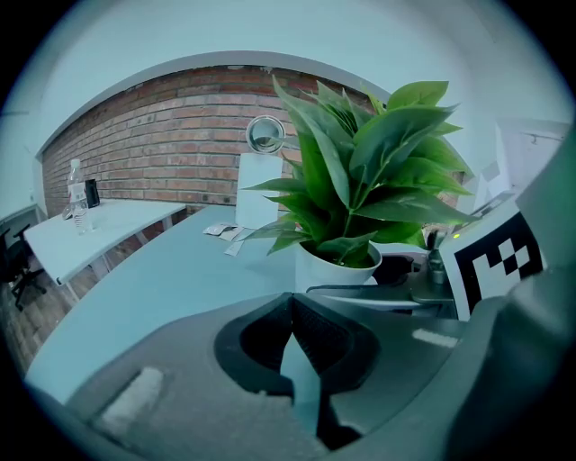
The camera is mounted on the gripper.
How far does the camera sit from pixel (205, 212)?
a: 730 mm
b: 204 mm
c: 477 mm
d: 312 mm
Answer:
c: 477 mm
For the log: distance between pixel (165, 183) and pixel (274, 210)?
a: 602 mm
b: 307 mm
Answer:
a: 602 mm
Out of pixel (274, 210) and pixel (274, 261), which is closer in?
a: pixel (274, 261)
b: pixel (274, 210)
Answer:
a: pixel (274, 261)
Work out whether pixel (162, 230) or pixel (258, 260) is the more distant one.
a: pixel (162, 230)
b: pixel (258, 260)
Answer:
a: pixel (162, 230)
how far away is pixel (200, 213) from the camera in this shot
a: 782 mm
b: 452 mm
Answer:
b: 452 mm
the camera and pixel (165, 183) less than 1000 mm apart?
a: Yes
b: No
Answer:
a: Yes
Say how far pixel (205, 212) is from pixel (258, 260).
a: 198 mm
b: 677 mm
c: 366 mm
d: 107 mm
Answer:
c: 366 mm
How much is the distance from pixel (162, 230) to pixel (274, 261)?
a: 571 mm
b: 1058 mm
Answer:
a: 571 mm
